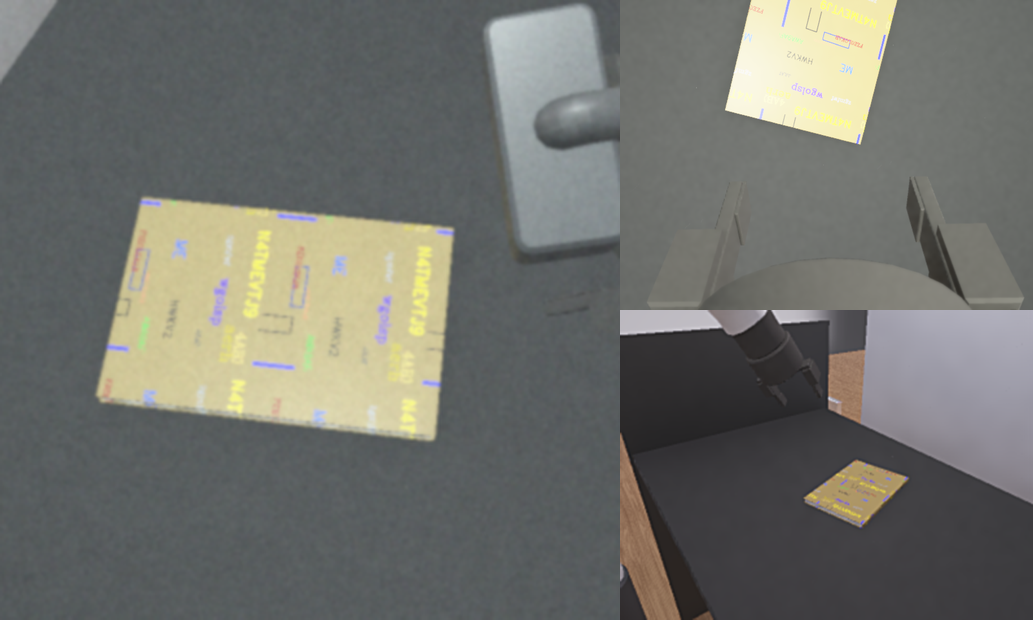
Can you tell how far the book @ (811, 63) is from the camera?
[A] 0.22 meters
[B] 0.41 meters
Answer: B
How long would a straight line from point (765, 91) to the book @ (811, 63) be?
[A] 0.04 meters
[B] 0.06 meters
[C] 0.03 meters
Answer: B
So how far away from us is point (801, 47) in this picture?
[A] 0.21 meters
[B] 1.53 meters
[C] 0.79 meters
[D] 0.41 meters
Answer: D
